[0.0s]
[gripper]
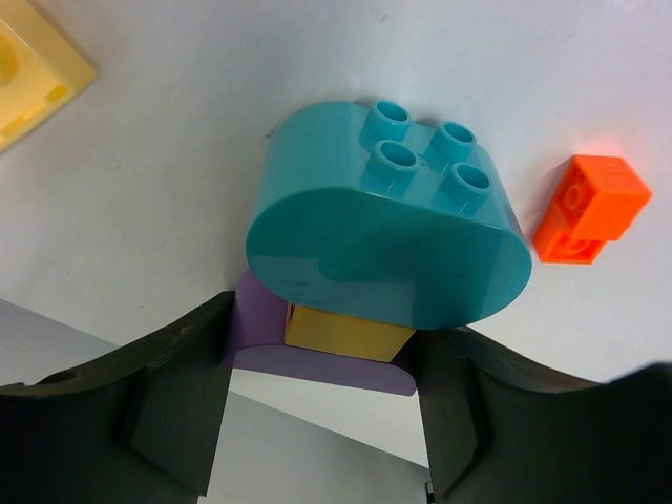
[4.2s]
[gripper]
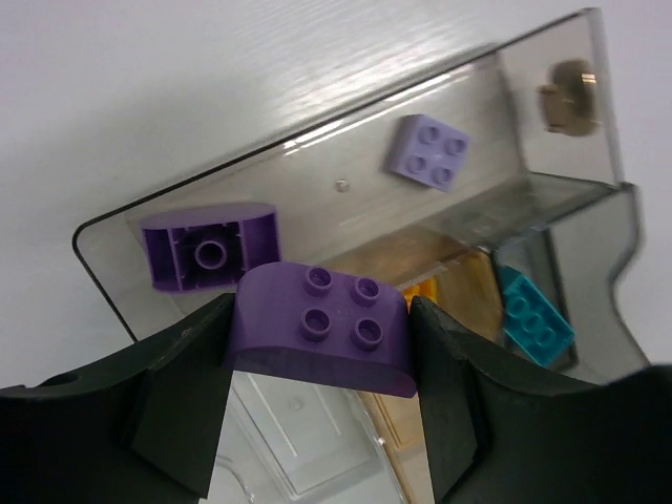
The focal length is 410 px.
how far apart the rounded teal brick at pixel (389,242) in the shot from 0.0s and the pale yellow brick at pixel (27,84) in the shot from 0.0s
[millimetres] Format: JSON {"result_mm": 85}
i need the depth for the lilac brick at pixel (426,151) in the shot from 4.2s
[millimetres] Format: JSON {"result_mm": 209}
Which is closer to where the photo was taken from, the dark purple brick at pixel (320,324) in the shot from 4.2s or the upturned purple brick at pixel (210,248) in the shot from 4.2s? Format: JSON {"result": "dark purple brick"}
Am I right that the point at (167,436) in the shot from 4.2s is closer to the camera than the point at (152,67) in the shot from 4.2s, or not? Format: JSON {"result": true}
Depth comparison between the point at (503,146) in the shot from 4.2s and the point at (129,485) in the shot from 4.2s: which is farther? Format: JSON {"result": "point at (503,146) in the shot from 4.2s"}
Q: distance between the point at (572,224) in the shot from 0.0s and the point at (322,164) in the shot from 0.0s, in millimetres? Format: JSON {"result_mm": 72}
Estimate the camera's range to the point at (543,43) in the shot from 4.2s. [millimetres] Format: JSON {"result_mm": 197}
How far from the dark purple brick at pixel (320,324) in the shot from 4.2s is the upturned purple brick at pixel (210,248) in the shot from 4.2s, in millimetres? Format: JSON {"result_mm": 89}
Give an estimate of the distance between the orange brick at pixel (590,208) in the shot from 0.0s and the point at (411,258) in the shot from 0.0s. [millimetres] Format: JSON {"result_mm": 51}
